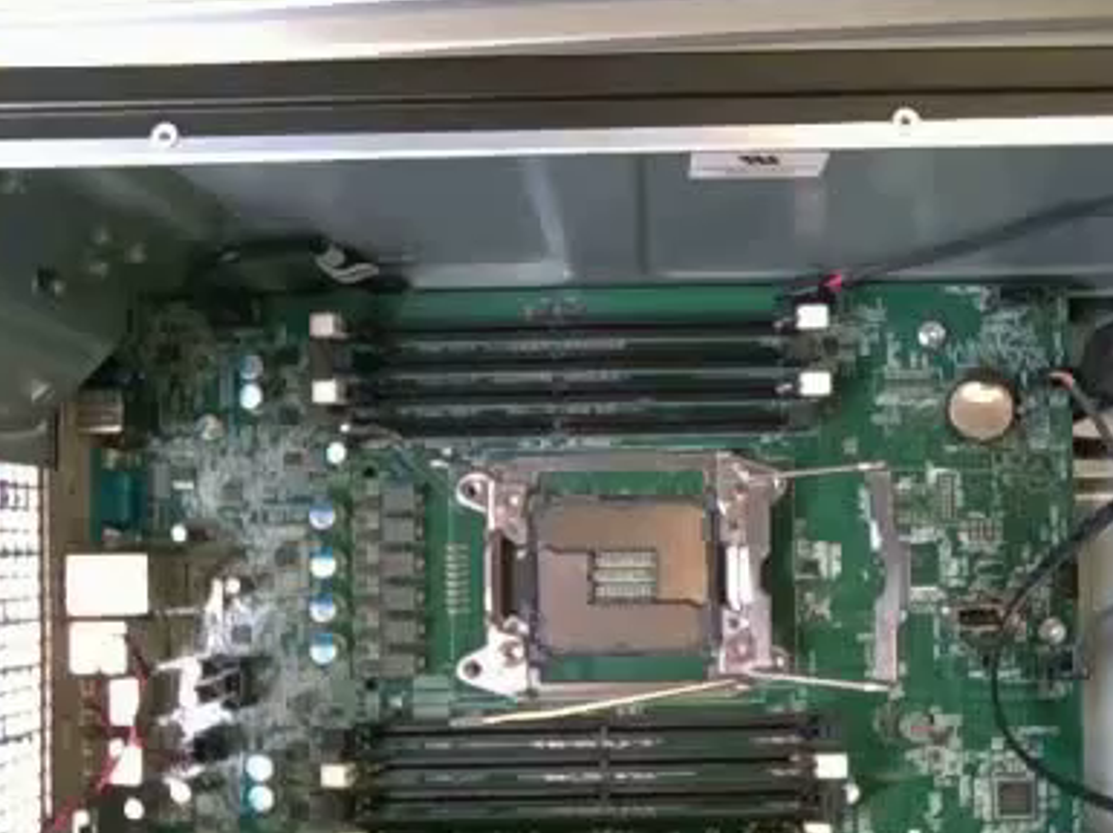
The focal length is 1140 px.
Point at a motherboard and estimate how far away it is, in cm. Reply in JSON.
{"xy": [582, 608], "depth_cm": 35.3}
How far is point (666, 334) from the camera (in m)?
0.36
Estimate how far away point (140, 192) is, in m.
0.26
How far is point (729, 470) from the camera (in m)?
0.35
